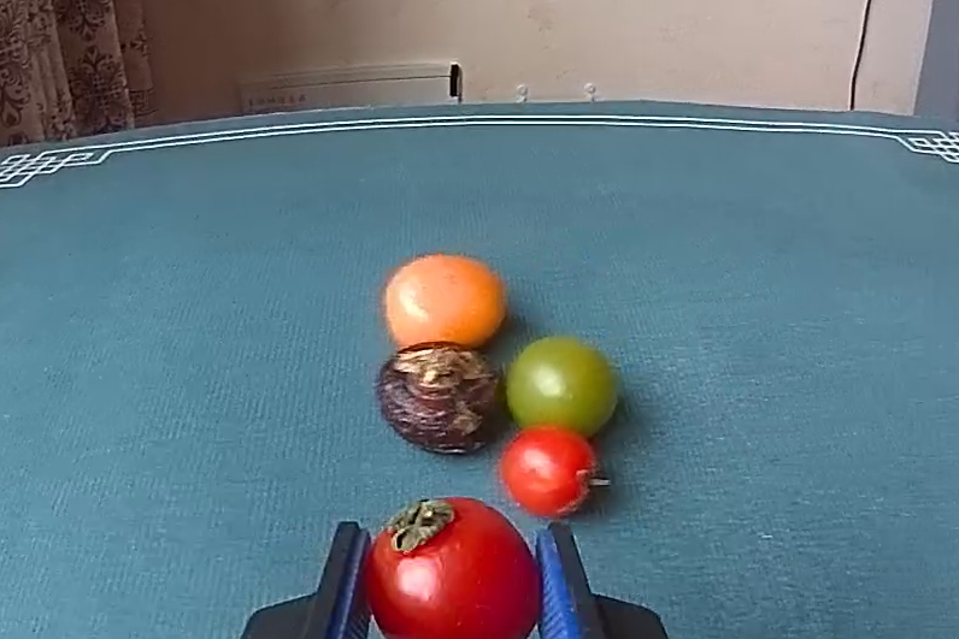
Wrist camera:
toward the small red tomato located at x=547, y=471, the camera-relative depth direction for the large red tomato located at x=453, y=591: farther
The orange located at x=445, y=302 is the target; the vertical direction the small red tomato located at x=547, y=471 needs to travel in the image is up.
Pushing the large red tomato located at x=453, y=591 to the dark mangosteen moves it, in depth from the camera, farther
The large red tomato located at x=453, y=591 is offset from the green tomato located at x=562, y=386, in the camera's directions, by 34mm left, 27mm down and 115mm back.
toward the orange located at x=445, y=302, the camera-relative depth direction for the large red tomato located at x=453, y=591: farther
